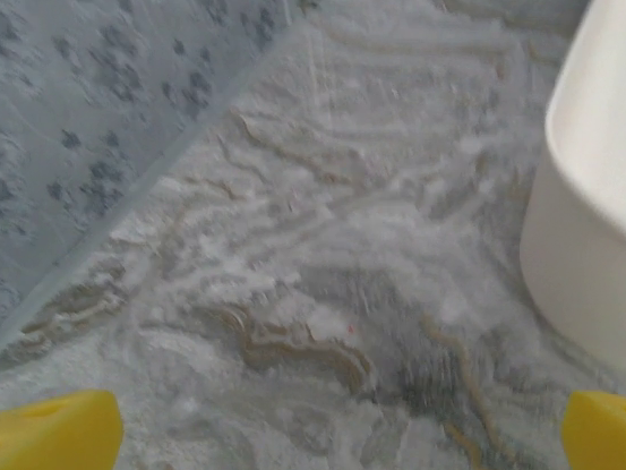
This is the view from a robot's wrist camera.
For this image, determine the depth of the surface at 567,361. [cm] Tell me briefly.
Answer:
Approximately 16.2 centimeters.
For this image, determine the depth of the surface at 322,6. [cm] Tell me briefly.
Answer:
Approximately 38.6 centimeters.
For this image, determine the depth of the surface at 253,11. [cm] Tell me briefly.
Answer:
Approximately 41.7 centimeters.
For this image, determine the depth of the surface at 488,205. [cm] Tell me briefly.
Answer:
Approximately 21.7 centimeters.
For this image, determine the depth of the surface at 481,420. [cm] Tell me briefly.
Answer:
Approximately 15.4 centimeters.
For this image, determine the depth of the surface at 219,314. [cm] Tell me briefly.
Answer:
Approximately 19.9 centimeters.
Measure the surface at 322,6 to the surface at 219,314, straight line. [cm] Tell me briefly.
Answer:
Roughly 30.1 centimeters.
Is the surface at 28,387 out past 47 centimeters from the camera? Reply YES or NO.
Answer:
NO
